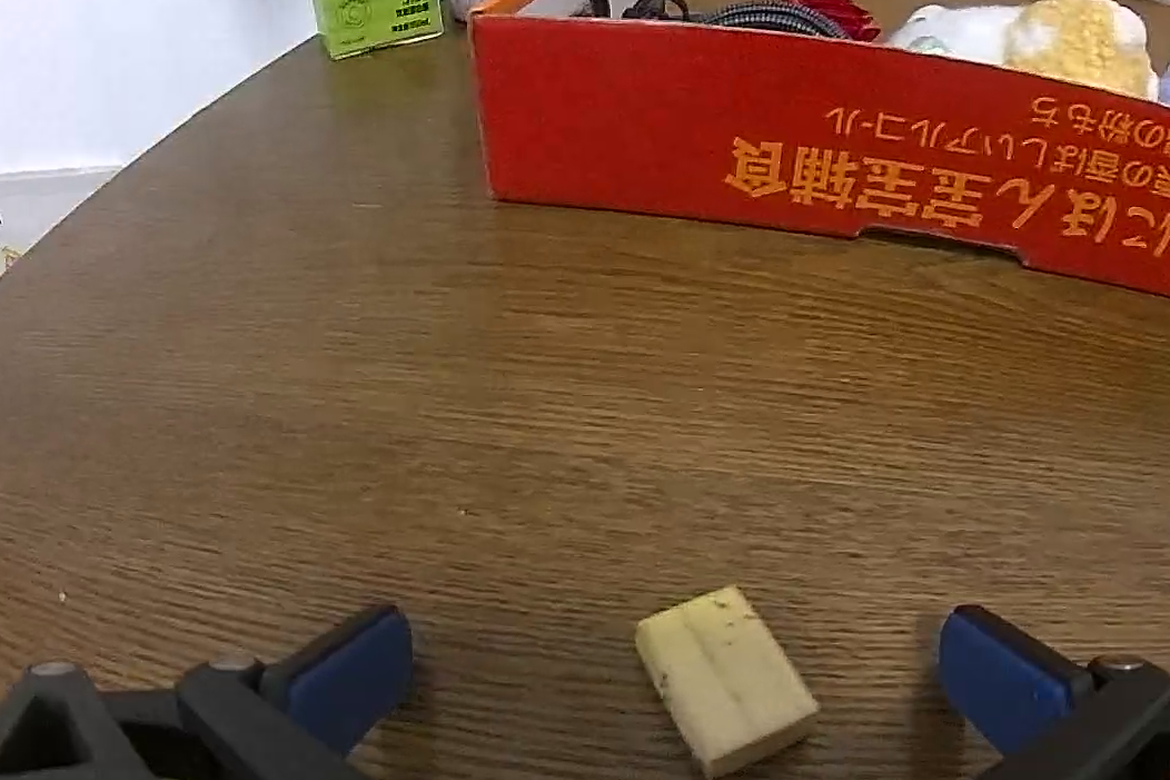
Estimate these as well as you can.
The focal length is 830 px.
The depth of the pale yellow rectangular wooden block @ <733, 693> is 13.4 centimeters.
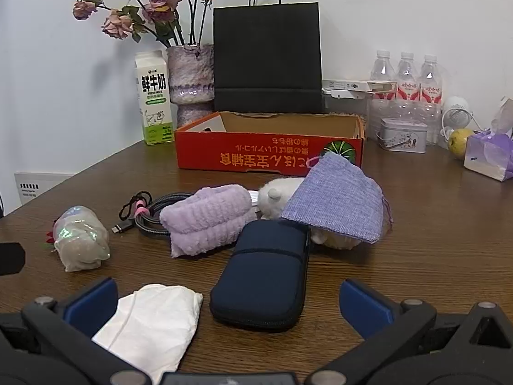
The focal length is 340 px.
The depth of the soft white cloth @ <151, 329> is 23.3 centimeters.
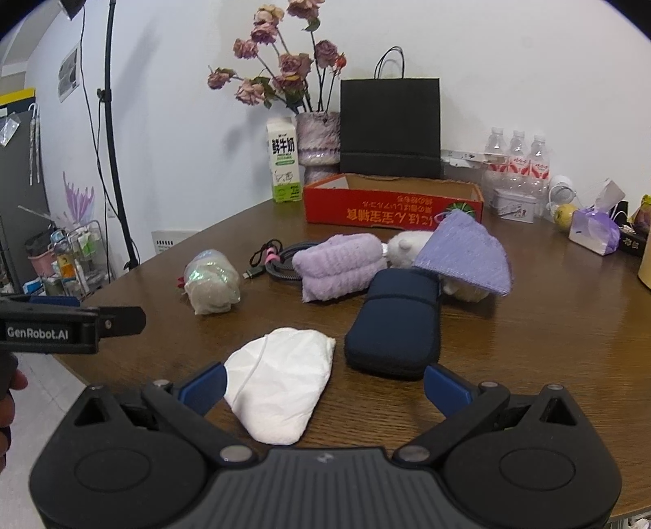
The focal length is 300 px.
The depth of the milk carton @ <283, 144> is 70.3 centimeters.
